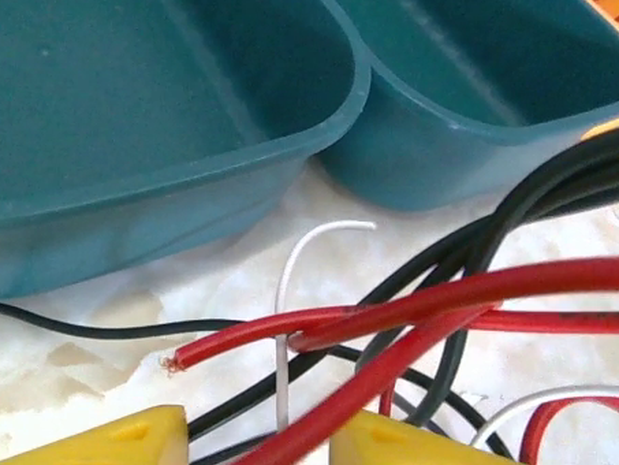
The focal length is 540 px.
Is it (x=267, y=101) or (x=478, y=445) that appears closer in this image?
(x=478, y=445)

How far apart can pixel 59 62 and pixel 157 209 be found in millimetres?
122

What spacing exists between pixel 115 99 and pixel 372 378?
0.602 ft

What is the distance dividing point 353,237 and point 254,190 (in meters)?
0.08

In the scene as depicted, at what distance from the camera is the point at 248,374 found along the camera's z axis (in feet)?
0.58

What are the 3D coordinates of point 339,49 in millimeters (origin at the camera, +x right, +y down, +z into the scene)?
(10, -61, 181)

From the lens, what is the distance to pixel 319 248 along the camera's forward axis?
21.7 cm

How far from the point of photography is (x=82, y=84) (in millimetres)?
213

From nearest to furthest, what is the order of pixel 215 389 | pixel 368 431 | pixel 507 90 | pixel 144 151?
pixel 368 431 → pixel 215 389 → pixel 144 151 → pixel 507 90

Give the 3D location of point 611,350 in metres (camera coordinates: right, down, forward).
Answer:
(0.130, 0.051, 0.245)

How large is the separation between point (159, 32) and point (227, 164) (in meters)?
0.14

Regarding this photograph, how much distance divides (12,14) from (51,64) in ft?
0.11

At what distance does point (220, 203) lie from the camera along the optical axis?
0.506 ft

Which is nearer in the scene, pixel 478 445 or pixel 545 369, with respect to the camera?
pixel 478 445

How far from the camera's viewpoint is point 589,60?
278 millimetres

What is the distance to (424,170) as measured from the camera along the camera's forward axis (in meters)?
0.21

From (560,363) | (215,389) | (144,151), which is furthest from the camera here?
(560,363)

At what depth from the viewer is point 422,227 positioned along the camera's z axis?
0.24m

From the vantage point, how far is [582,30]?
28.0 cm

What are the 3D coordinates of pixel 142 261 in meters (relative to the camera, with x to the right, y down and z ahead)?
(-0.054, 0.009, 0.169)

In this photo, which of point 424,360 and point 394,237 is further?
point 394,237

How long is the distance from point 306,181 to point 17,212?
0.14 meters

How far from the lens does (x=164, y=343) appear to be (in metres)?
0.17
